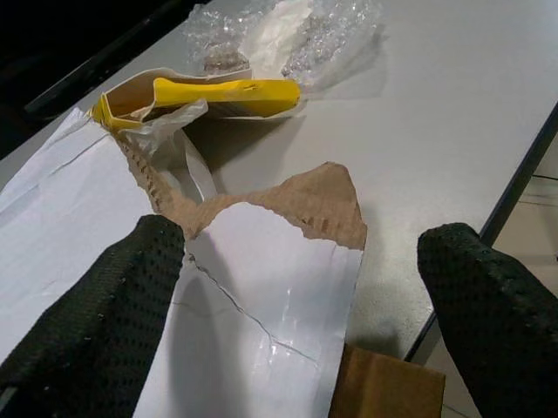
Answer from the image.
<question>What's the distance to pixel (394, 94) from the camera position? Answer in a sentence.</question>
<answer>Along the camera's viewing axis, pixel (394, 94) is 19.6 centimetres out.</answer>
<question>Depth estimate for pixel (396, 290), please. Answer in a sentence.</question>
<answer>From the look of it, pixel (396, 290) is 11.7 centimetres from the camera.</answer>
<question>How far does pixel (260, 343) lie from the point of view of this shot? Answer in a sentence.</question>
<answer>The range from the camera to pixel (260, 343) is 9.7 centimetres.</answer>
